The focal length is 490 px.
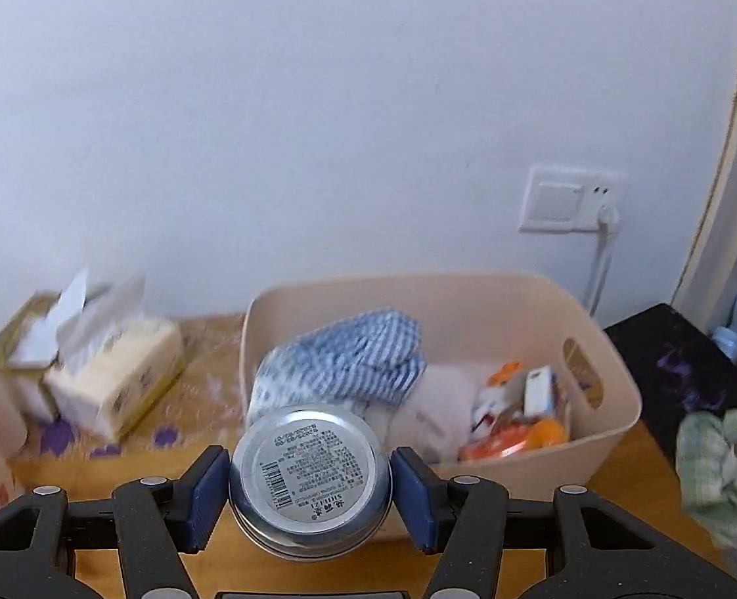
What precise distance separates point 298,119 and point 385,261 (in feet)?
0.66

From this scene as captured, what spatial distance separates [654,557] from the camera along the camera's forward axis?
64 mm

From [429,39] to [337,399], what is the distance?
14.50 inches

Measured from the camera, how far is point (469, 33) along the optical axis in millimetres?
454

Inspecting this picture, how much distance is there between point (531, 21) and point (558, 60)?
0.194 feet

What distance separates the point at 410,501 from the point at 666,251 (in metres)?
0.79

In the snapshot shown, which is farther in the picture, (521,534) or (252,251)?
(252,251)

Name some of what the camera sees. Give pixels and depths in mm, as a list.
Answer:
- beige bin [602,391]: 387 mm
- round silver tin [310,473]: 129 mm
- blue checked cloth [359,351]: 330 mm

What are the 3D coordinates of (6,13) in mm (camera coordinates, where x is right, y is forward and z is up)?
(-325, 309, 284)

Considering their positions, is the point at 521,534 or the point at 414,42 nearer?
the point at 521,534

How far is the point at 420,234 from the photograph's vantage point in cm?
58.2

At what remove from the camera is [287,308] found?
0.43 m

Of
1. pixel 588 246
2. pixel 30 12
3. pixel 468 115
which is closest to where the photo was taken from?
pixel 30 12

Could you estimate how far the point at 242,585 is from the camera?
1.016 feet

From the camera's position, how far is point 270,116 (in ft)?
1.50

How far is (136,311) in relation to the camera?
44.6cm

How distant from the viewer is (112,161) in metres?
0.43

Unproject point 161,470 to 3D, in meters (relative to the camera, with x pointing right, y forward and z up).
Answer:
(-0.181, 0.386, -0.150)
